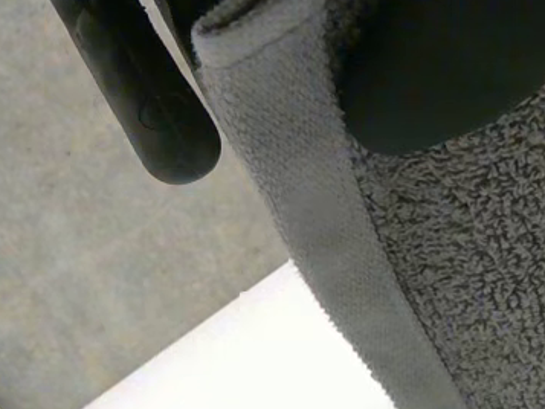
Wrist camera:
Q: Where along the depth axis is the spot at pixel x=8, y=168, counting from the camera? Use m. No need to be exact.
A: about 0.60 m
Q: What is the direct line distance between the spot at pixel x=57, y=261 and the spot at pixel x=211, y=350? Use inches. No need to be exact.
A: about 7 in
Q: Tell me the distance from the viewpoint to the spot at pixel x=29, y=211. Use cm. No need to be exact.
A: about 61 cm
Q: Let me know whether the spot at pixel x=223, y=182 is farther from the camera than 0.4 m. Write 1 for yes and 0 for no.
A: 1
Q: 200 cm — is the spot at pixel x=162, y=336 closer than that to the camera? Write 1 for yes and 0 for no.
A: 1
